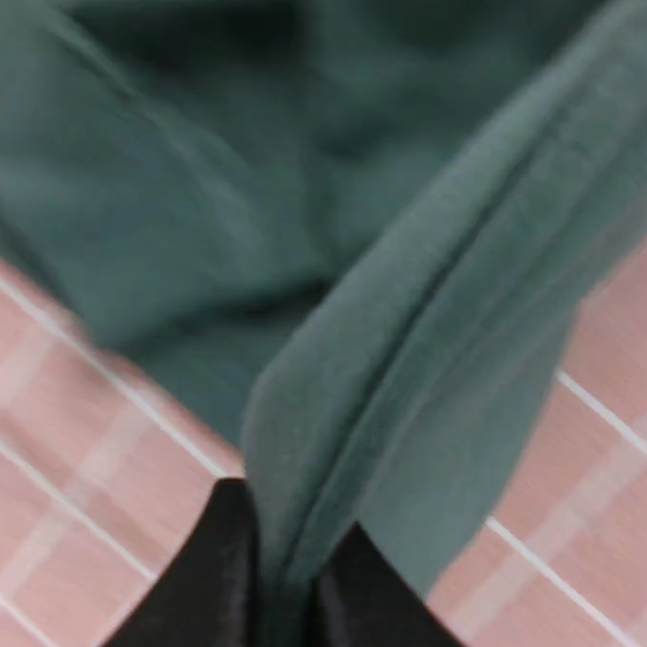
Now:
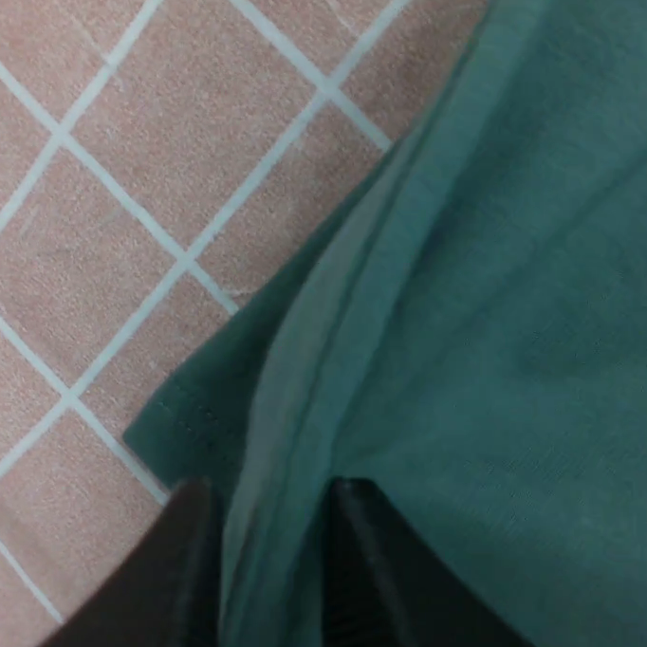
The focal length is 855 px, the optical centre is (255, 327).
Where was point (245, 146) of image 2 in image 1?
out of view
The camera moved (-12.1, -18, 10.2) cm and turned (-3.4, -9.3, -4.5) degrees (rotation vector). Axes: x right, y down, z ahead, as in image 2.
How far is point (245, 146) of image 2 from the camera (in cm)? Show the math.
Same point in image 1: out of view, so can't triangulate
Estimated depth ≈ 17.0 cm
